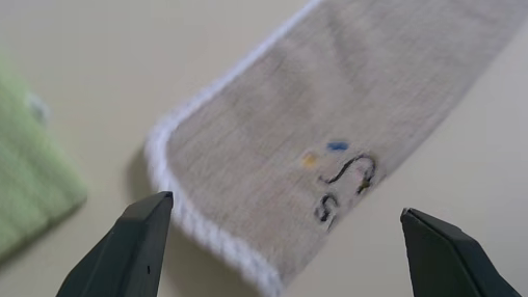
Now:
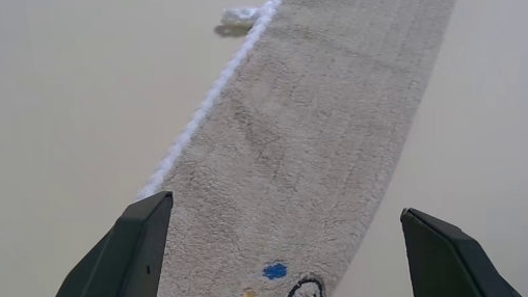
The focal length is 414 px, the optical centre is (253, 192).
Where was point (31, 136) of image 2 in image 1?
[150, 4]
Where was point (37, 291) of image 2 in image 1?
[135, 120]
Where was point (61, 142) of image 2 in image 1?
[174, 14]
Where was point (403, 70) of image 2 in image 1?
[492, 20]
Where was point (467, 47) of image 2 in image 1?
out of view
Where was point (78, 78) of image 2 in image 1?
out of view
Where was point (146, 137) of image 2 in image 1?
[247, 26]
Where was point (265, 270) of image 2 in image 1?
[329, 144]
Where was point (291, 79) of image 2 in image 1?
[387, 5]
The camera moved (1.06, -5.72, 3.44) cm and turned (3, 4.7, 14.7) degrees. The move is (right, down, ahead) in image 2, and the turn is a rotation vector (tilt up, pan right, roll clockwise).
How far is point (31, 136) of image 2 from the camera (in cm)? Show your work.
In image 1: (150, 4)
Lens distortion: small
With the camera's turn undone = (150, 4) rotated by (-3, -4.7, -14.7) degrees = (74, 61)
Shift in y = 61 - 136 = -75 px
Pixels from centre = 61 - 192 = -131 px
Depth = (focal length × move down - pixels from centre × move ahead) / shift = (414 × (-5.72) - (-131) × 3.44) / (-75) = (-2368.08 - (-450.64)) / (-75) = -1917.44 / (-75) = 25.6 cm
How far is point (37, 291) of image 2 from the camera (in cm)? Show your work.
In image 1: (135, 120)
Lens distortion: small
With the camera's turn undone = (135, 120) rotated by (-3, -4.7, -14.7) degrees = (86, 178)
Shift in y = 178 - 291 = -113 px
Pixels from centre = 178 - 192 = -14 px
Depth = (focal length × move down - pixels from centre × move ahead) / shift = (414 × (-5.72) - (-14) × 3.44) / (-113) = (-2368.08 - (-48.16)) / (-113) = -2319.92 / (-113) = 20.5 cm
